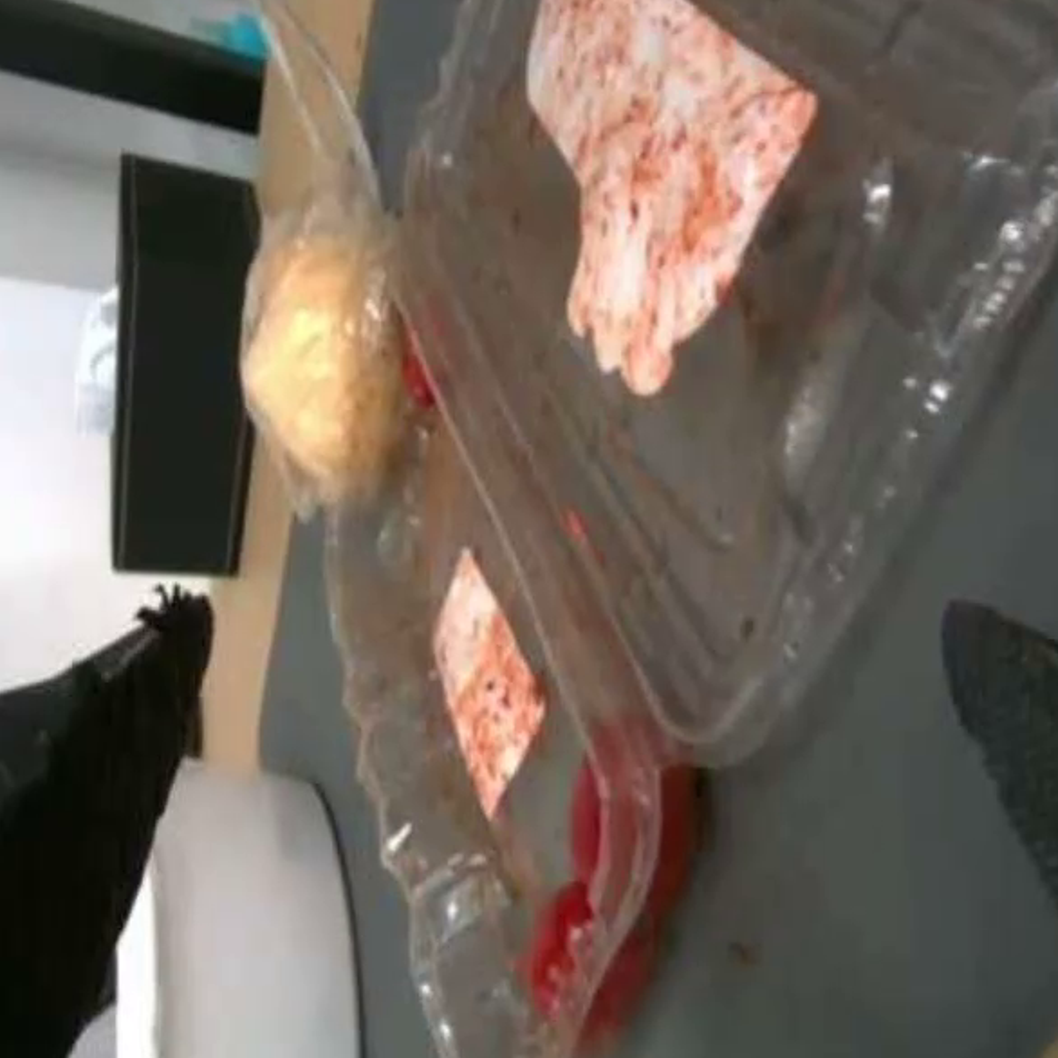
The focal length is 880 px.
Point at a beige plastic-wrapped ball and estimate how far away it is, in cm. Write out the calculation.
Position in the image: (322, 360)
Opposite edges: (242, 372), (400, 357)
Size in the image = √((400 − 242)² + (372 − 357)²) = 159 px
Real size ≈ 6.1 cm
Distance from the camera = focal length × real size / size in the image = 880 × 6.1 / 159 = 33.8 cm
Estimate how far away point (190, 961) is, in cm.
35.0
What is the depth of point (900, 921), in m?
0.144
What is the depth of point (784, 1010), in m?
0.167
